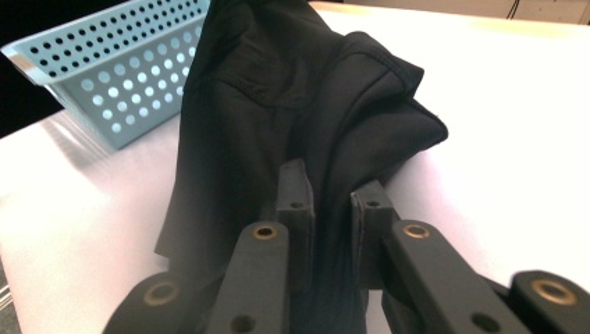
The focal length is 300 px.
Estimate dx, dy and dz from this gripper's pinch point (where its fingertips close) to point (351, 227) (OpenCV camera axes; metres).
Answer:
(0.008, 0.012, -0.020)

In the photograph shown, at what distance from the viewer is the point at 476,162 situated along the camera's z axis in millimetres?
219

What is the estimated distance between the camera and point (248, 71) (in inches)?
6.93

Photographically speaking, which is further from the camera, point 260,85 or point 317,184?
point 260,85

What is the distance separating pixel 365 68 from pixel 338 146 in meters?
0.04

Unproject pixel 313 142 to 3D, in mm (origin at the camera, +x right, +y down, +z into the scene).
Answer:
(7, -9, 115)

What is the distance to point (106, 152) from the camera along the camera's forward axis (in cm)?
31.0

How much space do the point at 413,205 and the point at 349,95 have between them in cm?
11.8

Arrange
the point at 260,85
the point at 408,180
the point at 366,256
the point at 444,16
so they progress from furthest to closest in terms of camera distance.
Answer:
1. the point at 444,16
2. the point at 408,180
3. the point at 260,85
4. the point at 366,256

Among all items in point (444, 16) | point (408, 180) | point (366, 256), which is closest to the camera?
point (366, 256)

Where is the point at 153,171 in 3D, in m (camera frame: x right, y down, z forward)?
(-0.128, 0.005, 0.274)

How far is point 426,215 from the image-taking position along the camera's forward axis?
0.641 ft

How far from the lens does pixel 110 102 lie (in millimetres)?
279

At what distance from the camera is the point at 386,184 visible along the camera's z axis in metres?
0.22

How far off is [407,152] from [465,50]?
0.950 feet

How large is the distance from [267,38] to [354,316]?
0.521 feet

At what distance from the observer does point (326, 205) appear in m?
0.10

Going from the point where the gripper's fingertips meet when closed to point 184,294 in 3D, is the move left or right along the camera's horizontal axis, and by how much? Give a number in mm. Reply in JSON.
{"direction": "left", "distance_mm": 29}

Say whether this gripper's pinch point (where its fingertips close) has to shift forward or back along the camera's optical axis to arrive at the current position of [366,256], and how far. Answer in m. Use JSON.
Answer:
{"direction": "back", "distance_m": 0.030}

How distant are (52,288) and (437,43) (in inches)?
17.00

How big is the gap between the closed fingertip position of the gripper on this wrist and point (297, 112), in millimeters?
63

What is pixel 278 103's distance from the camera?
0.552 feet

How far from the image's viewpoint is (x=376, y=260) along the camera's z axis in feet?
0.27

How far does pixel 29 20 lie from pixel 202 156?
98.7cm

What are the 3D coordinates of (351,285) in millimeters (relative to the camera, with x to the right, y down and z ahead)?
(18, 37, 94)

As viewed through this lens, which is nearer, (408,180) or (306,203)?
(306,203)

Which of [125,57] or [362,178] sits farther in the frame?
[125,57]
